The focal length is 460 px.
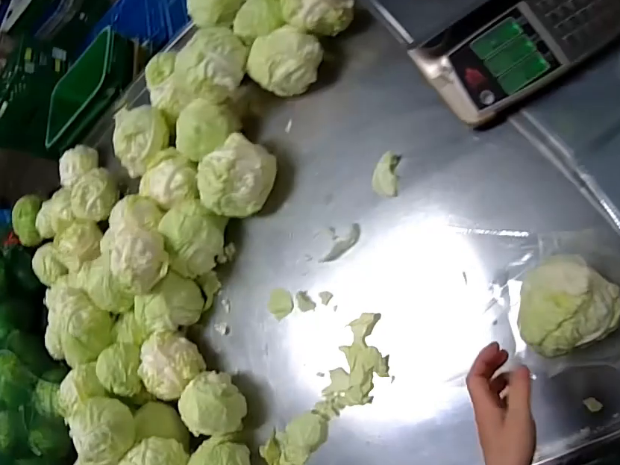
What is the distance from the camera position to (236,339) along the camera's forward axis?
81.9 centimetres

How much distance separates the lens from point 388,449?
0.611 metres

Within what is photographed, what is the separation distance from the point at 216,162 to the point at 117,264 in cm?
23.7

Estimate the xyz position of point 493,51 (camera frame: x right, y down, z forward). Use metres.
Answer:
(0.237, -0.253, 0.552)

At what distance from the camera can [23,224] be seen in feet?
4.270

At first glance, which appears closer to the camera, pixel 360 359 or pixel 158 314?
pixel 360 359

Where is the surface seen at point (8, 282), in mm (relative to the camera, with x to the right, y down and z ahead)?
(-1022, 121, 1300)

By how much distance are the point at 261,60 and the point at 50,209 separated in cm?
82.9

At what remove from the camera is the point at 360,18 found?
0.798m

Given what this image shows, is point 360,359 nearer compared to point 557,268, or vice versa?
point 557,268

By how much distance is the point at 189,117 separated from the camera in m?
0.814

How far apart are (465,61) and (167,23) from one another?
270.3 cm

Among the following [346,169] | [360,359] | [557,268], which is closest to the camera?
[557,268]

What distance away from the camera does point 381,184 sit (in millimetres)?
679

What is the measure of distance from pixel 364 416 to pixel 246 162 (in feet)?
1.445

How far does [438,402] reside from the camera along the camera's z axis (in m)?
0.584

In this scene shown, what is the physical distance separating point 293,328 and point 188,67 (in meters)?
0.479

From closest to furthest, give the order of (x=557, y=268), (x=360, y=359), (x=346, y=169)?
(x=557, y=268) < (x=360, y=359) < (x=346, y=169)

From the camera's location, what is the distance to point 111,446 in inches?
26.57

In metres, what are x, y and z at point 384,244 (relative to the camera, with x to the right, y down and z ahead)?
(0.110, 0.018, 0.677)

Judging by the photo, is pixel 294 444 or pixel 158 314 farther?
pixel 158 314

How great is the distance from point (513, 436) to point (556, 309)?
0.152 m

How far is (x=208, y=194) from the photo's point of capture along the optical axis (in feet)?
2.479
